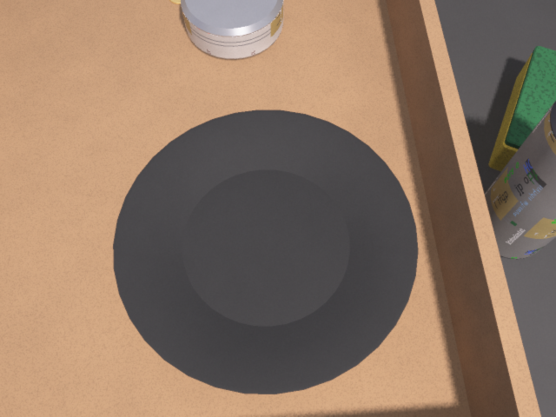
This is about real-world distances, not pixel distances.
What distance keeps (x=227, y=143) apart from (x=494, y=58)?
24.2 centimetres

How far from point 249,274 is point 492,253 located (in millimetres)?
157

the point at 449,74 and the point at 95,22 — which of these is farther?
the point at 95,22

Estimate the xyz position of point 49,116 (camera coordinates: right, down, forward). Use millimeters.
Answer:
(-183, -73, 432)

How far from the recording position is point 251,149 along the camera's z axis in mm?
407

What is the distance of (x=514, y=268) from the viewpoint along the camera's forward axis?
1.246 feet

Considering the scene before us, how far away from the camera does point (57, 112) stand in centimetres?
43.4

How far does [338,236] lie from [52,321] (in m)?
0.20

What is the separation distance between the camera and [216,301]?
36.4 cm

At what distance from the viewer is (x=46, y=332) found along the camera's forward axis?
36.0cm

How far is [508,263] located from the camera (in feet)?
1.25

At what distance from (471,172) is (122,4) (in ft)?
1.12

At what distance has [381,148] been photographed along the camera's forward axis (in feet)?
1.37

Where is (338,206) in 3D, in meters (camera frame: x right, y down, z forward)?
(0.044, -0.002, 0.393)

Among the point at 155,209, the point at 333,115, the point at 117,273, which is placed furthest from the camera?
the point at 333,115

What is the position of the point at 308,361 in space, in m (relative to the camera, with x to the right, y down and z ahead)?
(0.019, 0.096, 0.336)

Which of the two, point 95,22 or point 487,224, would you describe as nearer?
point 487,224

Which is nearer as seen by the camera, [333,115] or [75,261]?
[75,261]

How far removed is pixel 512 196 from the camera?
1.072 ft

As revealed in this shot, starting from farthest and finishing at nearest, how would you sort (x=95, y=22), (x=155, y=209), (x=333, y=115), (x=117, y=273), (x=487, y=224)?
(x=95, y=22) → (x=333, y=115) → (x=155, y=209) → (x=117, y=273) → (x=487, y=224)

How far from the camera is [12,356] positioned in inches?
13.89

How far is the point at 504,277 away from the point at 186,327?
0.20 meters

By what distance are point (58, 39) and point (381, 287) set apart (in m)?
0.34
